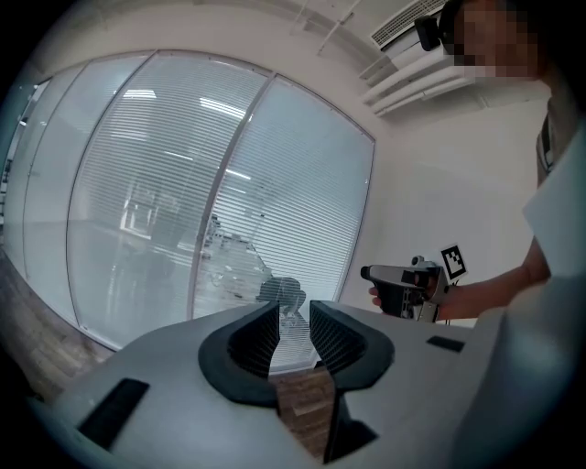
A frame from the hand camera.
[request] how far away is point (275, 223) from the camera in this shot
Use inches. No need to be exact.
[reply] Roughly 34 in
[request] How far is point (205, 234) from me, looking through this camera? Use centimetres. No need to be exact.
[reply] Roughly 69 cm
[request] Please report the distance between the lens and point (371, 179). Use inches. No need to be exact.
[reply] Roughly 45 in
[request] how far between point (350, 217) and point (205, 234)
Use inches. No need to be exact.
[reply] Roughly 41 in
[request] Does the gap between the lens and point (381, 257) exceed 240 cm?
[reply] No
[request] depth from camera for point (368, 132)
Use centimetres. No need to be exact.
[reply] Roughly 111 cm
